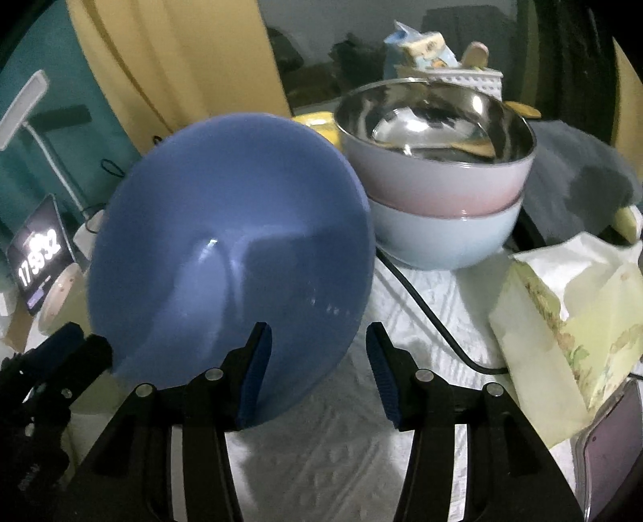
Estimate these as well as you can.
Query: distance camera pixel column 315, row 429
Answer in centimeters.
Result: 9.7cm
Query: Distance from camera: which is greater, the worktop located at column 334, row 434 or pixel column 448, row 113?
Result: pixel column 448, row 113
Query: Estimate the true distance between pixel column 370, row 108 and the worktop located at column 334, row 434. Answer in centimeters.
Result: 17.5cm
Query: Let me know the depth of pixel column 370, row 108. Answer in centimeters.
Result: 12.4cm
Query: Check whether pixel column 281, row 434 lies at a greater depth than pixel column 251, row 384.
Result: yes
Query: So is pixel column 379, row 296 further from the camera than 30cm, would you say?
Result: no
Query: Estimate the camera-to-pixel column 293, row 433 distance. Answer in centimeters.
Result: 9.7cm
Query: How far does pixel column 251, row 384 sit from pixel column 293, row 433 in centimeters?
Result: 4.6cm
